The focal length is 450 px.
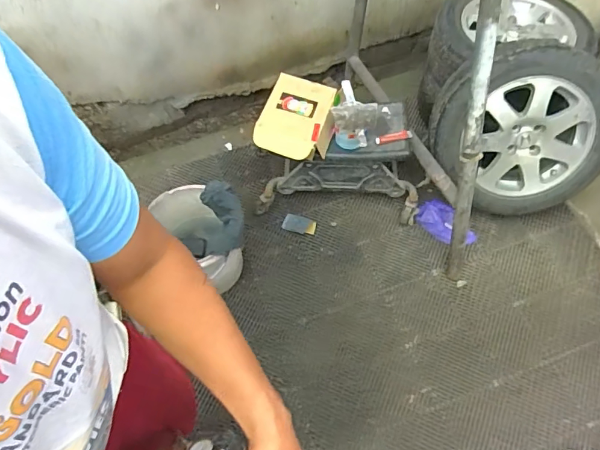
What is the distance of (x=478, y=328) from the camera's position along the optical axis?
151.5cm

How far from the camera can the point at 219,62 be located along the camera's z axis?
1.863 metres

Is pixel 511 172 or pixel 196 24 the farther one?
pixel 196 24

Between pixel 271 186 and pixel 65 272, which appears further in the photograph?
pixel 271 186

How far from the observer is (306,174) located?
5.237 ft

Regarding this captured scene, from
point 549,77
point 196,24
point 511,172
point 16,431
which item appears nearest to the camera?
point 16,431

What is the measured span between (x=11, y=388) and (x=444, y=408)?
1.343 meters

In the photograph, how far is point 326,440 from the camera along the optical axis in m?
1.374

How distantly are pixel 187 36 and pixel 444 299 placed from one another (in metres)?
1.374

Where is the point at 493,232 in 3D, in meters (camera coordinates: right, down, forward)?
(0.713, 0.028, 1.666)

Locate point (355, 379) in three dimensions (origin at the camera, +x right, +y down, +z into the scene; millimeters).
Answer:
(179, 497, 1445)

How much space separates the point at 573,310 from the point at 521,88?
0.763 metres

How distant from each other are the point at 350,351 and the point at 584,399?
2.360 feet

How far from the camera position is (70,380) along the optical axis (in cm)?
35.3

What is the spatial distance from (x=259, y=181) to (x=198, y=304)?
51.37 inches

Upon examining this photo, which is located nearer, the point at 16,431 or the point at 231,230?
the point at 16,431

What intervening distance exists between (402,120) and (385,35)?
733mm

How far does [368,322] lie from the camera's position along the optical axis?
1.531 m

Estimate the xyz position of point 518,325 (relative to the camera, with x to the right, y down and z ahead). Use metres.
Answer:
(0.733, 0.336, 1.514)

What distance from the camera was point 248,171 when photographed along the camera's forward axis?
1.825 m

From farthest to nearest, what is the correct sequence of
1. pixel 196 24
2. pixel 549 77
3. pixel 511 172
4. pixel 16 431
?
pixel 196 24
pixel 511 172
pixel 549 77
pixel 16 431

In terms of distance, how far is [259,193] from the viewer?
171.7 cm

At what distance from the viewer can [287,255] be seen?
1.659m
